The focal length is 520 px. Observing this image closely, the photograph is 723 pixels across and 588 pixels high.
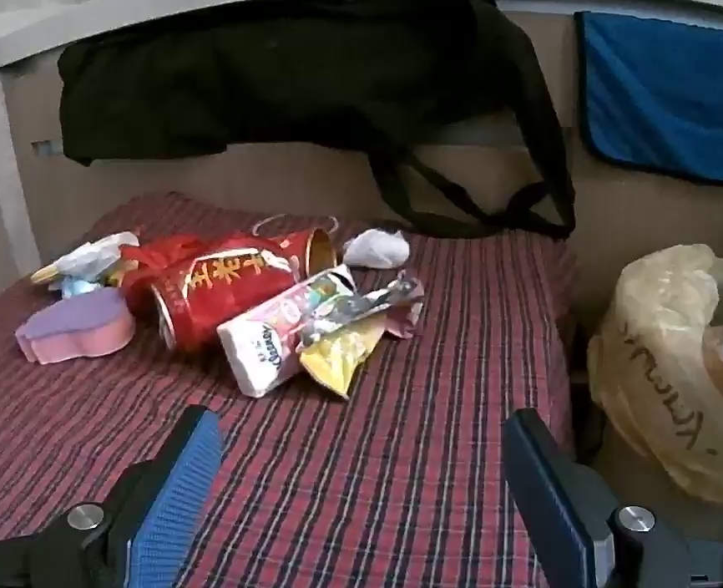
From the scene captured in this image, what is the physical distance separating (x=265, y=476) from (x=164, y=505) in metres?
0.21

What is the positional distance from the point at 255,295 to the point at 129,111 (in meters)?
0.43

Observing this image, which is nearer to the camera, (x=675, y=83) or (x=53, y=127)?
(x=675, y=83)

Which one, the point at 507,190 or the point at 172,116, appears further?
the point at 172,116

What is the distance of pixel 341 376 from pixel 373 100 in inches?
12.71

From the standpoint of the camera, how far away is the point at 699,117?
44.9cm

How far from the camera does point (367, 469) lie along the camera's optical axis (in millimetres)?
285

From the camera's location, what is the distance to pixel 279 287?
386 millimetres

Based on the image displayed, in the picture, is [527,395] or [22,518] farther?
[527,395]

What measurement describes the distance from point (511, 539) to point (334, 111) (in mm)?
466

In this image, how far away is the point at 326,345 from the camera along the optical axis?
1.134 ft

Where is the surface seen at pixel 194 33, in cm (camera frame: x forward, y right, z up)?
(57.9, -21.6, 33.5)

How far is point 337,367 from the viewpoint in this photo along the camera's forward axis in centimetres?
34.8

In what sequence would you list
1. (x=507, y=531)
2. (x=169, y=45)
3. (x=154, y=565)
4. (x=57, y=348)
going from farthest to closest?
(x=169, y=45)
(x=57, y=348)
(x=507, y=531)
(x=154, y=565)

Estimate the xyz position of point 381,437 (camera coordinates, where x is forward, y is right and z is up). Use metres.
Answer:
(0.308, 0.012, -0.088)

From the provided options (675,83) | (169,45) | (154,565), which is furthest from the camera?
(169,45)

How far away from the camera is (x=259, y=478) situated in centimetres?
28.1

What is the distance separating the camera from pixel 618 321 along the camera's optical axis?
0.41 m

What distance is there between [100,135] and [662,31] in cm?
73.4

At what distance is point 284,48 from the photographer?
54.8 centimetres

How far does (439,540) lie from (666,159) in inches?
18.51

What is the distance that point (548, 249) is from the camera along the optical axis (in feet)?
1.75

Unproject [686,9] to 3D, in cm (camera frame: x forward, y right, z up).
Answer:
(40.8, 35.1, 30.2)
